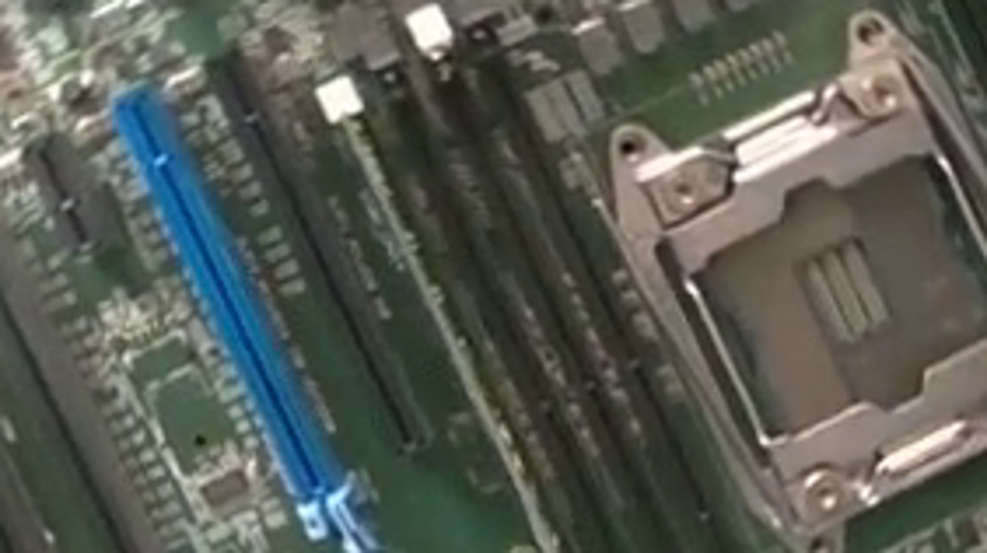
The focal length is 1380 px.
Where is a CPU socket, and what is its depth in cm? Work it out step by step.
Location: (848, 285)
Opposite edges: (771, 113), (940, 470)
Span in the image = √((940 - 771)² + (470 - 113)²) = 395 px
True span ≈ 8.4 cm
Depth = focal length × true span / span in the image = 1380 × 8.4 / 395 = 29.3 cm
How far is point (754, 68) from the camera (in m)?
0.29
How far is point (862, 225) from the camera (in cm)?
29.3
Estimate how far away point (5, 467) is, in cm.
28.5
